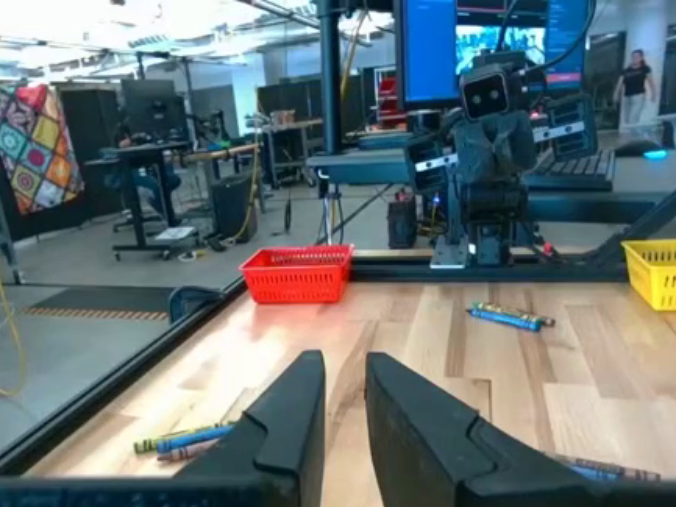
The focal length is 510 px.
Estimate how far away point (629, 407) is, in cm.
40.7
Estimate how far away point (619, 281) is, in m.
0.664
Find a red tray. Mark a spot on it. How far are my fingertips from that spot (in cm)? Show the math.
Where the fingertips would meet: pixel (346, 374), depth: about 11.0 cm
Red tray: pixel (292, 275), depth: about 70.3 cm
Ahead = object depth - fingertip depth = 70.3 - 11.0 = 59.3 cm
Right of the fingertips: about -2.0 cm
Down from the fingertips: about -3.3 cm
Distance = sqrt(ahead^2 + right^2 + down^2) = sqrt(59.3^2 + (-2.0)^2 + (-3.3)^2) = 59.4 cm
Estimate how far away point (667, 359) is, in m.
0.469
